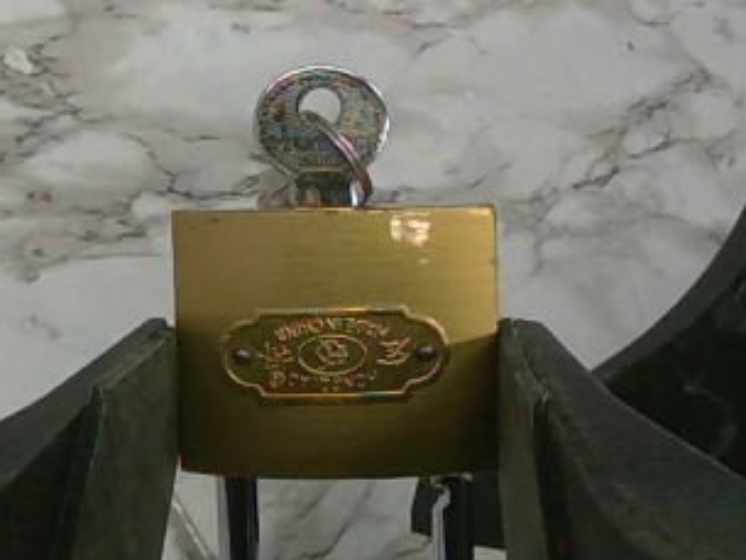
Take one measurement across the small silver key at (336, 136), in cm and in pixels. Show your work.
Actual size ≈ 2.0 cm
Opposite edges: (255, 136), (385, 136)
Size in the image = 385 - 255 = 130 px
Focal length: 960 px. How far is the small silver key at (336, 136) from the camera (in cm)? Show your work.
Depth = focal length × actual size / size in the image = 960 × 2.0 / 130 = 14.8 cm
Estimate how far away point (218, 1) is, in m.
0.40
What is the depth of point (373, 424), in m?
0.14
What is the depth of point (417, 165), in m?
0.41
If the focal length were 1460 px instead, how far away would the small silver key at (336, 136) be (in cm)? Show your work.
Depth = focal length × actual size / size in the image = 1460 × 2.0 / 130 = 22.5 cm
